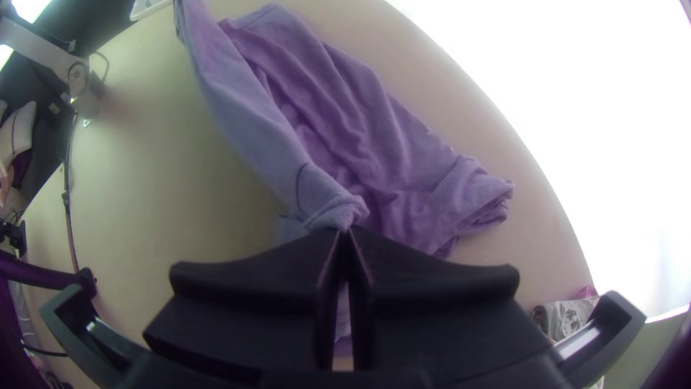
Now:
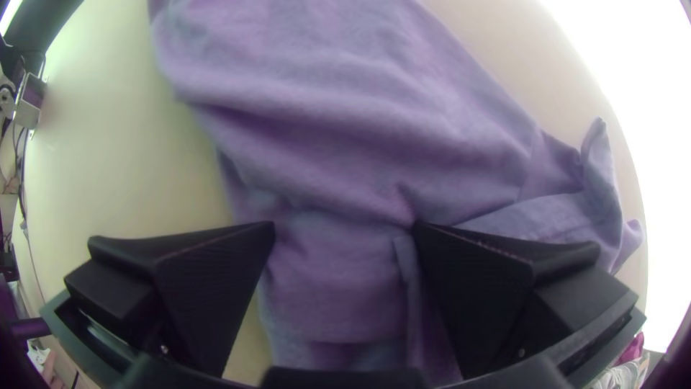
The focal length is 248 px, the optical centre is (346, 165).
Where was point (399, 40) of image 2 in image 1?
[379, 108]
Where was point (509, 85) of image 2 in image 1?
[427, 125]
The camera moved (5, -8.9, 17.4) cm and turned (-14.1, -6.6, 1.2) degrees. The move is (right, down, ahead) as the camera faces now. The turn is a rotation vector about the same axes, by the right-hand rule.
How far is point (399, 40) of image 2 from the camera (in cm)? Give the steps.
Same point in image 1: (379, 108)
Lens distortion: too large to triangulate
Estimated depth ≈ 10.4 cm
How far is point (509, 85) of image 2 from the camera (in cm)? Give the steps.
Same point in image 1: (427, 125)
Lens distortion: too large to triangulate
Estimated depth ≈ 12.2 cm
